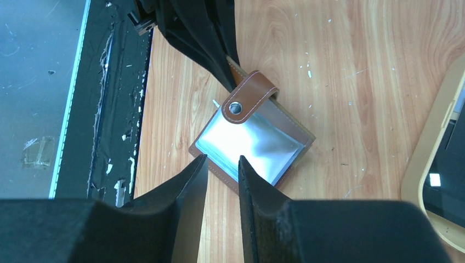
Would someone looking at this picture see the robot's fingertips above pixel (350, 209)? Yes.
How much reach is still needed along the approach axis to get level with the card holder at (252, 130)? Approximately 0.074 m.
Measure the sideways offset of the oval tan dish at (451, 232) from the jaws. 0.195 m to the right.
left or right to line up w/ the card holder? Right.
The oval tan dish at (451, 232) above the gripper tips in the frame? No.
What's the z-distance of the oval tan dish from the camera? Approximately 0.201 m.
